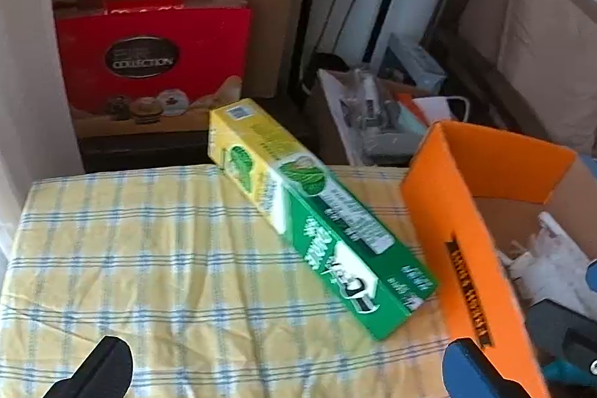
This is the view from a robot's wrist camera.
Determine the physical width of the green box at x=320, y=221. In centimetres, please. approximately 6.5 cm
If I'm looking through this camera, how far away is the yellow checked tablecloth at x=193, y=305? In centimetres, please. approximately 26.6 cm
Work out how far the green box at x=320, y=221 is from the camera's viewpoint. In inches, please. approximately 10.4 in
